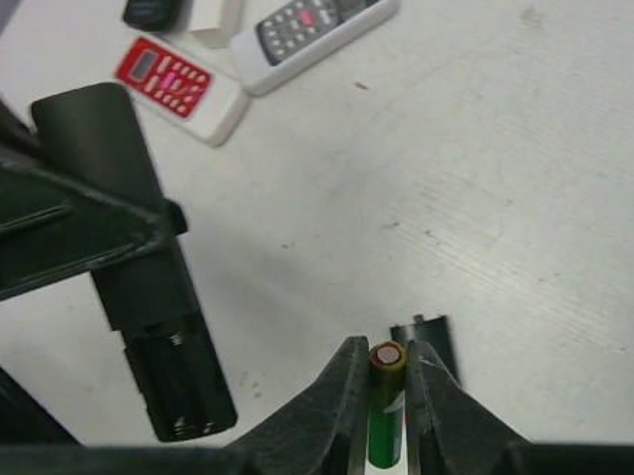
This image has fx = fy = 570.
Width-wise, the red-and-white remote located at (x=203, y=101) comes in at 2 inches.
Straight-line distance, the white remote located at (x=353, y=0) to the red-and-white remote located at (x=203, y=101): 5 inches.
